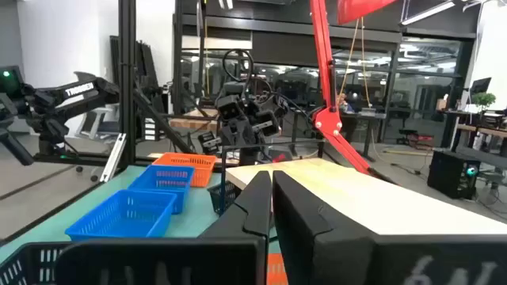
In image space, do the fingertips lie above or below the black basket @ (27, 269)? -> Above.
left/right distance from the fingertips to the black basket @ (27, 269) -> 27.5 centimeters to the left.
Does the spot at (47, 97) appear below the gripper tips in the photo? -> No.
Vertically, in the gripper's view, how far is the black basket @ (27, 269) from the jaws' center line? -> 19.1 centimeters down.
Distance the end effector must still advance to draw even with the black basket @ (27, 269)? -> 13.4 centimeters.
